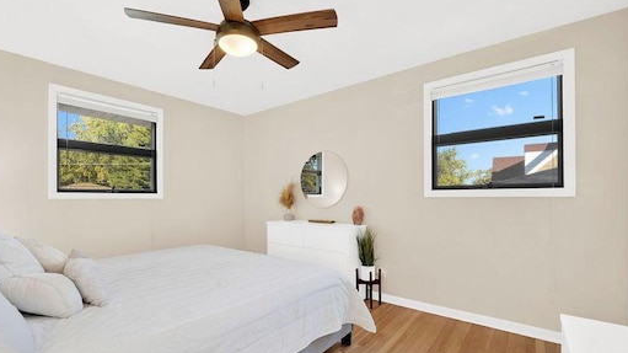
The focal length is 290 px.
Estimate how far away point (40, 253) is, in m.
1.663
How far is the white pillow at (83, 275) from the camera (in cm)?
153.8
